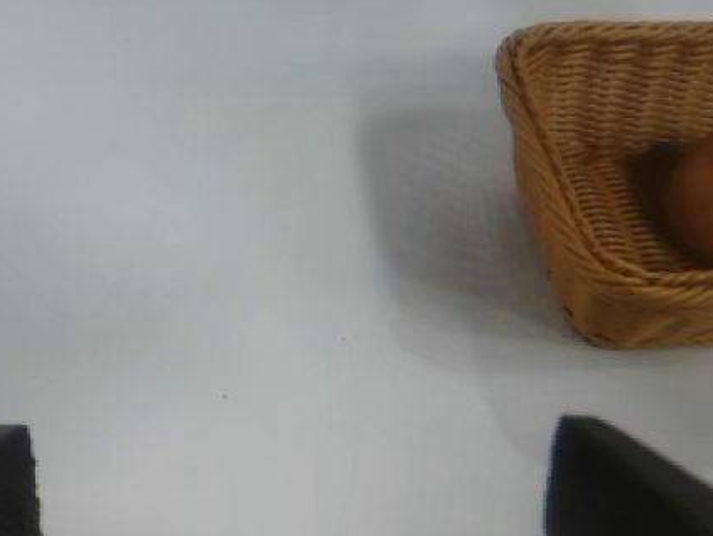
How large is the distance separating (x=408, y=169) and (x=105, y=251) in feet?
0.622

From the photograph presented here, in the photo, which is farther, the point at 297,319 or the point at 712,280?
the point at 297,319

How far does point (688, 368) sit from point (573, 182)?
129 mm

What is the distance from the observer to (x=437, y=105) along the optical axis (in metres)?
0.584

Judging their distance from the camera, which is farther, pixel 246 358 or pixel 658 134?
pixel 658 134

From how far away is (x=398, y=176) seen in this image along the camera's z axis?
534 millimetres

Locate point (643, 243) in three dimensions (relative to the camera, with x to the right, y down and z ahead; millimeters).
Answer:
(158, -13, 496)

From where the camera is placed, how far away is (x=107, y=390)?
0.410 m

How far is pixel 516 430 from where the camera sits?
1.371 ft

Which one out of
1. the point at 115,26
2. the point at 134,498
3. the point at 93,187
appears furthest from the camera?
the point at 115,26

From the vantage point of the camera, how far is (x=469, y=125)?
0.573 metres

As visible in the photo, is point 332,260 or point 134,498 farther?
point 332,260

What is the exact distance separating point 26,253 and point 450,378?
23.7 centimetres

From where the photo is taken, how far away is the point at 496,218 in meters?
0.517

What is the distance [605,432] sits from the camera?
0.376 ft

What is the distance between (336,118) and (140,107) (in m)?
0.126

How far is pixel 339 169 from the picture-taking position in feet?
1.749

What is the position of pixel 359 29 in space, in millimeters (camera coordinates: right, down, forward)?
(2, -171, 634)

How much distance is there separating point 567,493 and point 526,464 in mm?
298

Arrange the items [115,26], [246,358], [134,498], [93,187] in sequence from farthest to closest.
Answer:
[115,26] → [93,187] → [246,358] → [134,498]

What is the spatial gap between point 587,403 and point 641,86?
0.202 metres

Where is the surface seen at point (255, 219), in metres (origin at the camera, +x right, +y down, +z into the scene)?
(-0.058, -0.028, 0.498)

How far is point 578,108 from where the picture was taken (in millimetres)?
529
